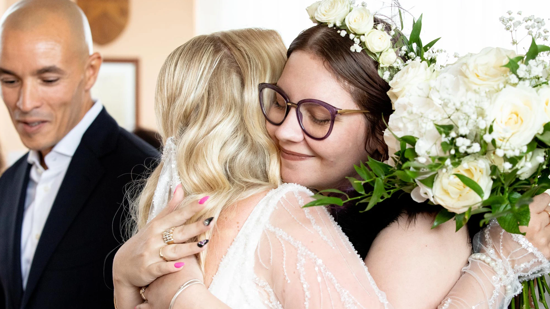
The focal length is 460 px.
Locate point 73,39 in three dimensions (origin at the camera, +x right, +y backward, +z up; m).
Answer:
(-1.14, -2.59, 0.65)

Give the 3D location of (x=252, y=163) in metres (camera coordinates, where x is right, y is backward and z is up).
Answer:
(-0.08, -1.62, -0.03)

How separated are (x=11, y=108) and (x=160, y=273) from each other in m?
1.83

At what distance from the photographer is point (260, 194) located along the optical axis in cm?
141

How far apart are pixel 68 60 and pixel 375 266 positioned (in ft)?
6.85

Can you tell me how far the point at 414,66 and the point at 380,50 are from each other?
13 centimetres

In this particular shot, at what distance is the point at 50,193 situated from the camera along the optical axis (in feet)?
8.50

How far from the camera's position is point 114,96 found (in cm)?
461

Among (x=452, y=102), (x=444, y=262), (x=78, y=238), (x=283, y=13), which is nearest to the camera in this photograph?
(x=452, y=102)

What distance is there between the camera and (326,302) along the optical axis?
1179 mm

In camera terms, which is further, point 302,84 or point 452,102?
point 302,84

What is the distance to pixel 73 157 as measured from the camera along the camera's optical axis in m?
2.48

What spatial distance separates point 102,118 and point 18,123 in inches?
17.6

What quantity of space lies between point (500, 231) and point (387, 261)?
0.41 meters

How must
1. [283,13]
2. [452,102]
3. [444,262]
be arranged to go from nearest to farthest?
[452,102], [444,262], [283,13]

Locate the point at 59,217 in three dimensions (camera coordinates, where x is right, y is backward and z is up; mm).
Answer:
(-1109, -2369, -327)

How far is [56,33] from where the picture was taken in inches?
99.6

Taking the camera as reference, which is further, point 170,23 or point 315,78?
point 170,23

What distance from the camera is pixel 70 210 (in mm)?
2387

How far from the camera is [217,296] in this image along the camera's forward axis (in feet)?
4.30

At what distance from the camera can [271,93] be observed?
63.9 inches

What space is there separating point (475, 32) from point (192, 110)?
260 cm
